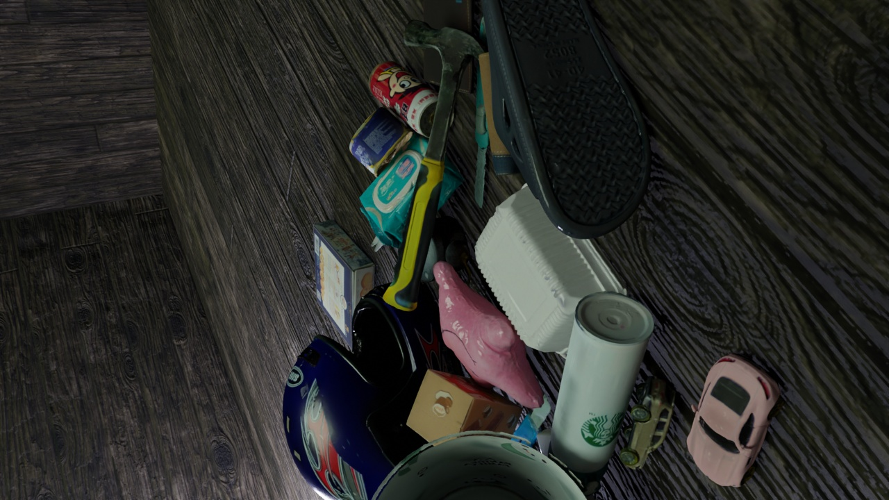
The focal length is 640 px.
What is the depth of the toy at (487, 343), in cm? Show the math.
Edge pixels: (433, 267), (542, 404)
True size parallel to the image plane ≈ 20.7 cm
Apparent size = √((542 - 433)² + (404 - 267)²) = 175 px
Depth = focal length × true size / apparent size = 640 × 20.7 / 175 = 75.7 cm
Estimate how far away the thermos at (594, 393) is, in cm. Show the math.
Edge pixels: (623, 295), (566, 467)
True size parallel to the image plane ≈ 17.3 cm
Apparent size = √((623 - 566)² + (467 - 295)²) = 181 px
Depth = focal length × true size / apparent size = 640 × 17.3 / 181 = 61.2 cm
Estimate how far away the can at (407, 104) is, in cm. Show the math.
Edge pixels: (371, 72), (433, 122)
True size parallel to the image plane ≈ 10.0 cm
Apparent size = √((433 - 371)² + (122 - 72)²) = 80 px
Depth = focal length × true size / apparent size = 640 × 10.0 / 80 = 80.0 cm
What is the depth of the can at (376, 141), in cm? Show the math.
Edge pixels: (398, 118), (359, 161)
True size parallel to the image plane ≈ 7.7 cm
Apparent size = √((398 - 359)² + (161 - 118)²) = 58 px
Depth = focal length × true size / apparent size = 640 × 7.7 / 58 = 85.0 cm
